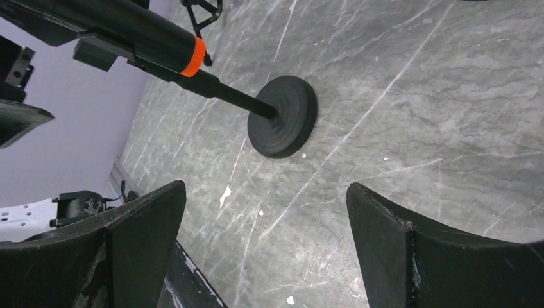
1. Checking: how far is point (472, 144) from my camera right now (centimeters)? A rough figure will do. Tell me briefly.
Estimated at 22 cm.
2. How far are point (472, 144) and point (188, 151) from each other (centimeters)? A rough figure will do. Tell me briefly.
The distance is about 44 cm.
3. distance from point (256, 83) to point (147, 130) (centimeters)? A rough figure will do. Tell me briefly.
Around 39 cm, point to point.
